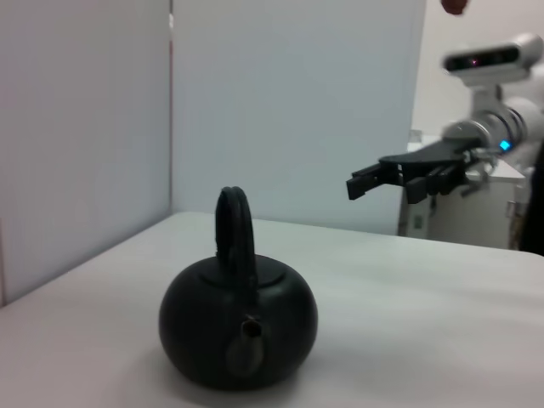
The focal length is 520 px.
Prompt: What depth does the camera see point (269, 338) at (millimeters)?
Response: Approx. 386 millimetres

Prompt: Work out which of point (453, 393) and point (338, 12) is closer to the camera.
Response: Point (453, 393)

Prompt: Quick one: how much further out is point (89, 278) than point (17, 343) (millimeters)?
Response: Approx. 154 millimetres

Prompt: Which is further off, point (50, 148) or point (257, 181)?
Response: Point (257, 181)

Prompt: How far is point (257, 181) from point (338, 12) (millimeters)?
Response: Approx. 300 millimetres

